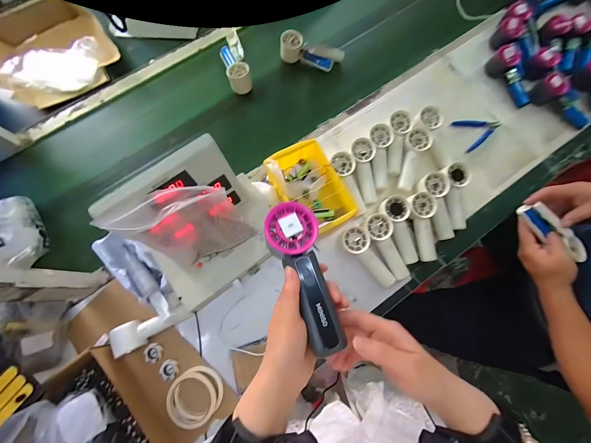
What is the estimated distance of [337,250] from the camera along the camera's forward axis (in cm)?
56.5

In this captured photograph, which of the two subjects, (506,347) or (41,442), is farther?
(506,347)

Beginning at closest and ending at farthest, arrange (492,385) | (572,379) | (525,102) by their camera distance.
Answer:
(572,379) → (525,102) → (492,385)

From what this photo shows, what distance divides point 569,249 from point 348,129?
587mm

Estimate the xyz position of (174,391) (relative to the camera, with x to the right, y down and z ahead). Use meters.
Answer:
(-0.237, 0.335, 0.507)

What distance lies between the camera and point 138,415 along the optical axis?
0.46 meters

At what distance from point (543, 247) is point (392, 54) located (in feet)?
1.98

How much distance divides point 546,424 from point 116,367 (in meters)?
1.59

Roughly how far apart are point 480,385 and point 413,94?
1183 mm

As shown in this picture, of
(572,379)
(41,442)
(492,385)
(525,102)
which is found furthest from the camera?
(492,385)

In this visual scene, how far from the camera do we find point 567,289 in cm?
50.2

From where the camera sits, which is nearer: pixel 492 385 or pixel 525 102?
pixel 525 102

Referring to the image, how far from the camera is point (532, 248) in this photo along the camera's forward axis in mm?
544

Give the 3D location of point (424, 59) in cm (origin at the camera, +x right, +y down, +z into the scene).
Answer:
(36.4, -45.8, 73.1)

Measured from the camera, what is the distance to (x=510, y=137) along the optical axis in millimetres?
642

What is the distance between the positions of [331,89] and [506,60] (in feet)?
1.45

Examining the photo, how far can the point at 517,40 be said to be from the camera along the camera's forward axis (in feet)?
2.24

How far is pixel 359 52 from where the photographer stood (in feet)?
2.32

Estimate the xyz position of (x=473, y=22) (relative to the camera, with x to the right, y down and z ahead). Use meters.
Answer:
(0.486, -0.543, 0.704)

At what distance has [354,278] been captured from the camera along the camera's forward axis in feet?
1.83

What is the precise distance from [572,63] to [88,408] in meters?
1.32

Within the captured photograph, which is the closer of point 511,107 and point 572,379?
point 572,379

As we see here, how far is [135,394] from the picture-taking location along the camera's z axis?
0.47 m
